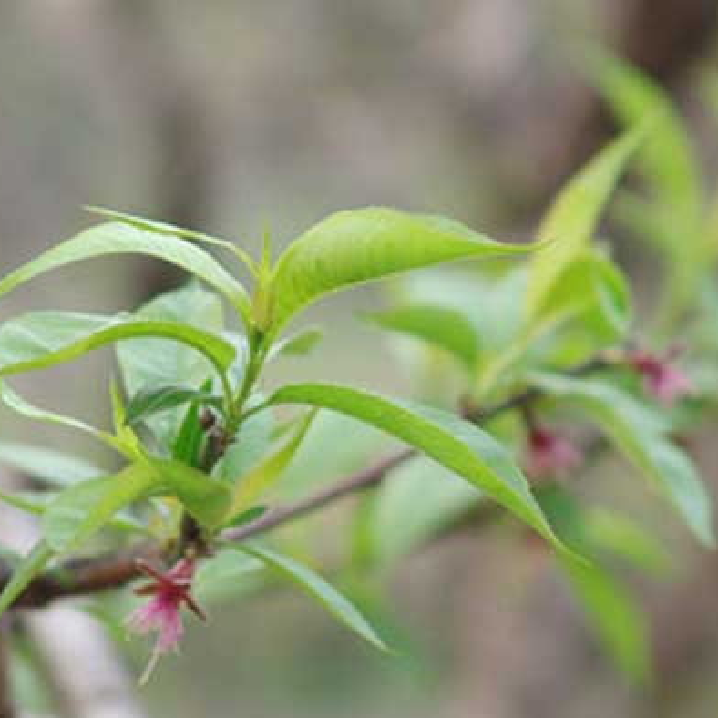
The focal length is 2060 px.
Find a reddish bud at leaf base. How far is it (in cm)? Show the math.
Location: (163, 607)
Edges: (143, 682), (181, 560)
Size in the image = √((181 − 143)² + (682 − 560)²) = 128 px
Physical size ≈ 1.9 cm
Depth = focal length × physical size / size in the image = 2060 × 1.9 / 128 = 30.6 cm
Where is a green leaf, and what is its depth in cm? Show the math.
Location: (434, 441)
Edges: (285, 387), (558, 540)
Size in the image = √((558 − 285)² + (540 − 387)²) = 313 px
Physical size ≈ 4.3 cm
Depth = focal length × physical size / size in the image = 2060 × 4.3 / 313 = 28.3 cm
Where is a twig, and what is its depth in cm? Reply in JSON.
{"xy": [283, 514], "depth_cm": 35.1}
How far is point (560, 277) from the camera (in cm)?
37.5
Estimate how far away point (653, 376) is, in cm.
38.4
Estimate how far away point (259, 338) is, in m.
0.30
